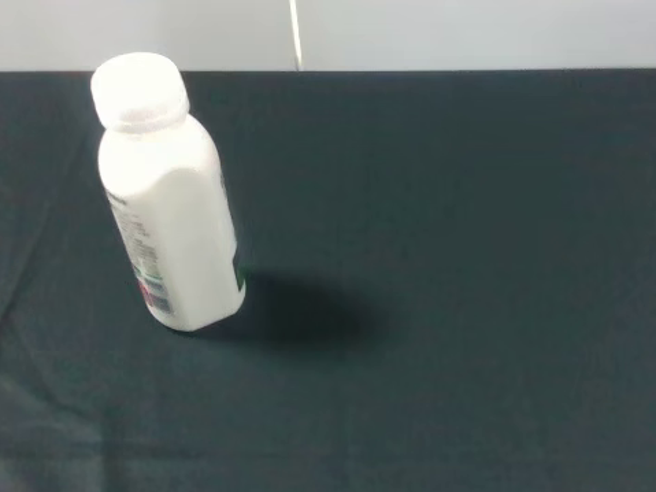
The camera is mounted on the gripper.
Prompt: How long is the wider white-capped bottle near x=159, y=158 in reality? Use cm.
Response: It comes to about 15 centimeters.

Prompt: how wide the wider white-capped bottle near x=159, y=158 is? Use cm.
Response: That'd be about 6 centimeters.

Prompt: What distance is the wider white-capped bottle near x=159, y=158 from the camera at? Use cm.
Response: About 40 centimeters.

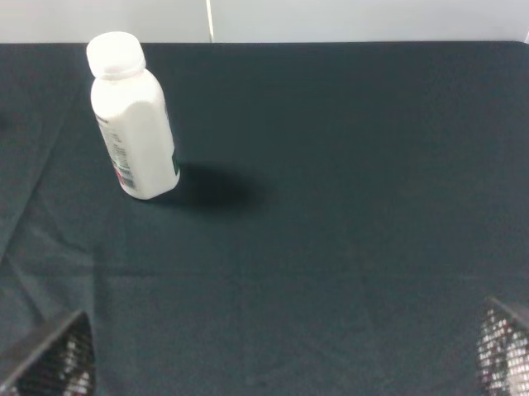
Prompt: What distance is the wider white-capped bottle near x=127, y=94 from the camera at? Use cm.
Response: About 40 centimeters.

